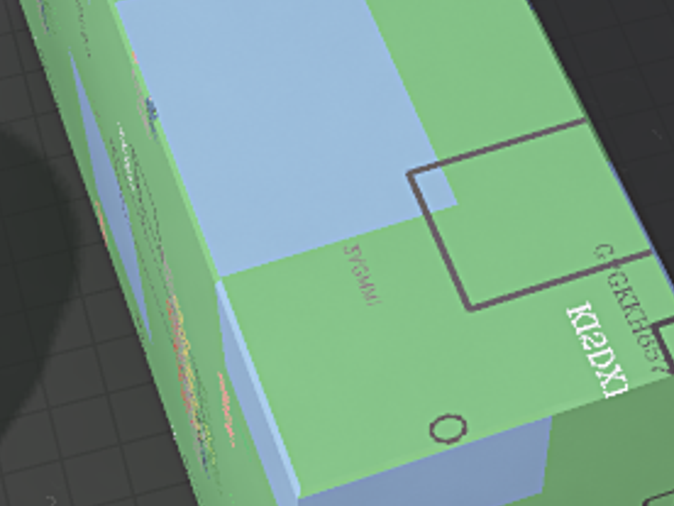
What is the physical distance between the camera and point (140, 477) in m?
0.46

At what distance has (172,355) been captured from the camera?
406 mm

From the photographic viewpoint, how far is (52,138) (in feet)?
1.65

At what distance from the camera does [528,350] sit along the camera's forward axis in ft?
0.96

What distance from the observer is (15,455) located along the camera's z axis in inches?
18.17

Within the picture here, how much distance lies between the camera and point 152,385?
0.47 metres

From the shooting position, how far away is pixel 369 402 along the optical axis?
0.29 meters
